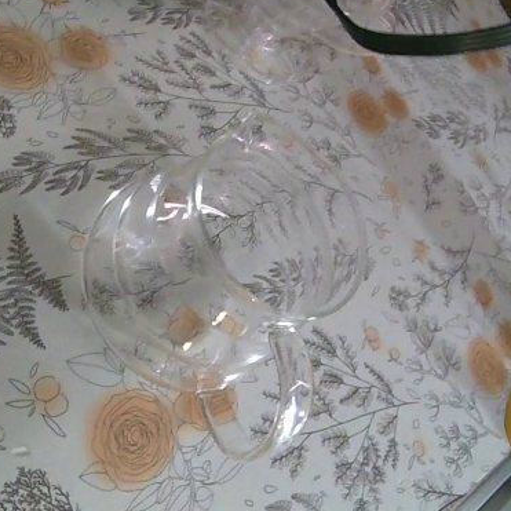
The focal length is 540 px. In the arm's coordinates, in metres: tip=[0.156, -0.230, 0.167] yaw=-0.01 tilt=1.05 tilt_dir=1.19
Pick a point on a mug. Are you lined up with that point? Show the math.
Mug: at (225, 265)
Where the gripper would land if it went straight down: (31, 453)
Error right in the picture: about 0.088 m
Error up in the picture: about 0.096 m
Picture right, in the arm's axes = (cos(yaw), sin(yaw)) = (cos(-0.01), sin(-0.01)) = (1.000, -0.010)
Picture up, in the arm's axes = (-sin(yaw), cos(yaw)) = (0.010, 1.000)
Move = error right * picture right + error up * picture up = 0.088 * (1.000, -0.010) + 0.096 * (0.010, 1.000) = (0.089, 0.095) m
Target = tip + move = (0.156, -0.230) + (0.089, 0.095) = (0.245, -0.135) m
Length of the move = sqrt(0.089^2 + 0.095^2) = 0.130 m
Lined up (within 0.02 m)? 0.130 >= 0.02, so no
